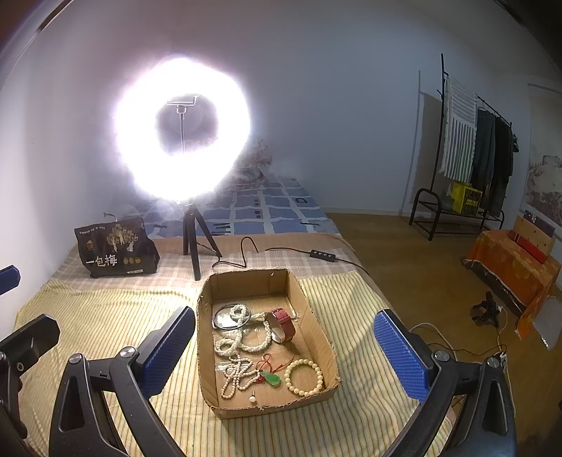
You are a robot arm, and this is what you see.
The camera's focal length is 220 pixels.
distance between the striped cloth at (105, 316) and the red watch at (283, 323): 38.2 cm
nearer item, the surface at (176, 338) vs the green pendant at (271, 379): the surface at (176, 338)
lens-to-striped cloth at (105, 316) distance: 32.9 cm
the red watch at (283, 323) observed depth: 31.4 cm
